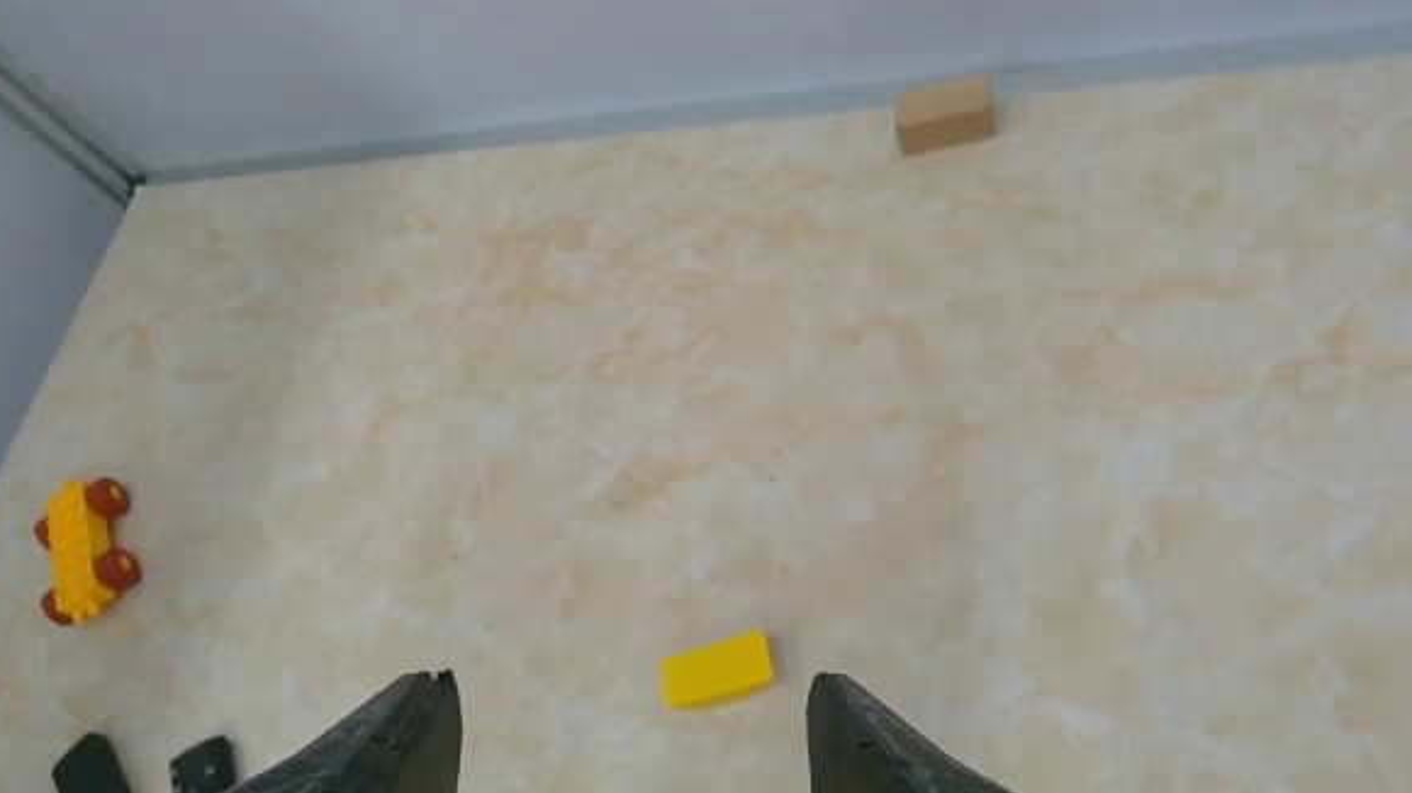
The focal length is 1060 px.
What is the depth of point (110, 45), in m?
0.78
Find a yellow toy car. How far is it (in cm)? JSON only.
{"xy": [96, 570], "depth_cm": 67.9}
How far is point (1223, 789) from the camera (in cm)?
40.7
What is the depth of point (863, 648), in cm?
48.6
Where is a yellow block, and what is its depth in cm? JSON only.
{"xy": [719, 672], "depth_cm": 49.4}
